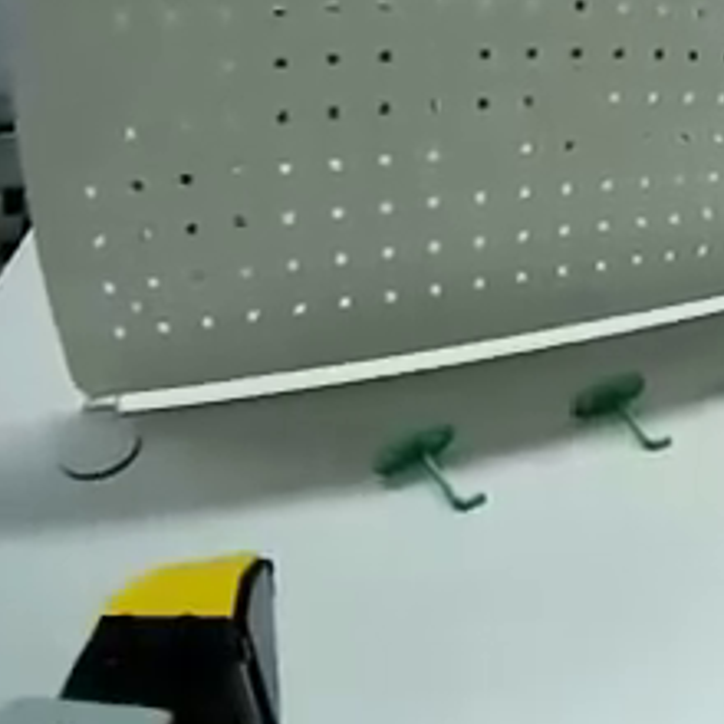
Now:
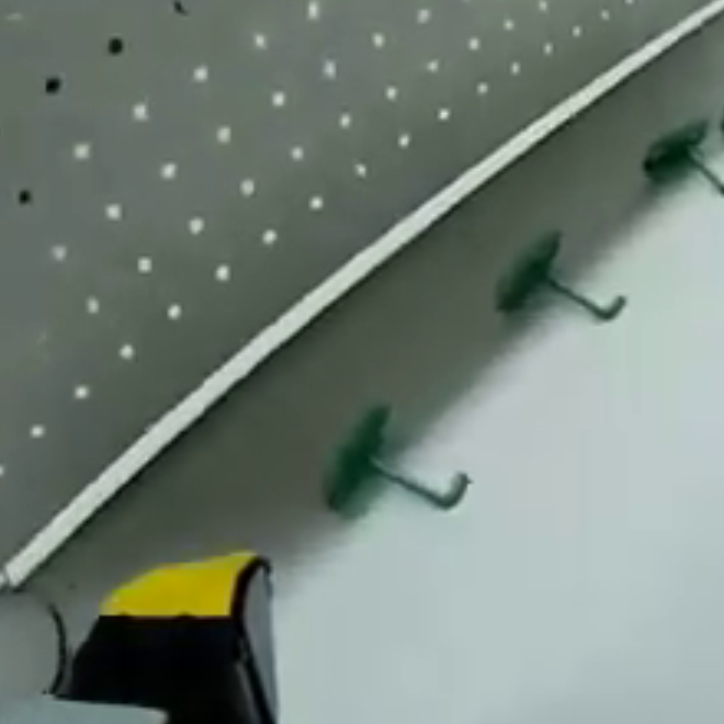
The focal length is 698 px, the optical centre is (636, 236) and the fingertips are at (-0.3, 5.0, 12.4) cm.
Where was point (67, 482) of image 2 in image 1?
[200, 370]
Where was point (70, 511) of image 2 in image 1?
[187, 392]
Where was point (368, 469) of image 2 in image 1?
[419, 462]
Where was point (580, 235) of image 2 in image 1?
[662, 391]
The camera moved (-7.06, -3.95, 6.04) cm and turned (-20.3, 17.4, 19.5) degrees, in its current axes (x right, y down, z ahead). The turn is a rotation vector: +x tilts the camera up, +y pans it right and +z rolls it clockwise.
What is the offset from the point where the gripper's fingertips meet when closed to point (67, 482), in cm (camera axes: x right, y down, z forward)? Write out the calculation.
In image 1: (200, 370)
Lens distortion: too large to triangulate
Depth by eye ≈ 19.8 cm
Right of the camera ≈ -23.0 cm
Down from the camera ≈ 9.9 cm
From the fingertips = (right, down, depth) − fingertips = (-23.0, 9.9, 19.8) − (-0.3, 5.0, 12.4) = (-22.7, 4.9, 7.4) cm
Between the fingers? no
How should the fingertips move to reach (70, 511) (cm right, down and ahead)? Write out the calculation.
In image 1: (187, 392)
Lens distortion: too large to triangulate
Depth by eye ≈ 20.1 cm
Right of the camera ≈ -23.6 cm
Down from the camera ≈ 11.5 cm
From the fingertips = (right, down, depth) − fingertips = (-23.6, 11.5, 20.1) − (-0.3, 5.0, 12.4) = (-23.3, 6.5, 7.7) cm
Between the fingers? no
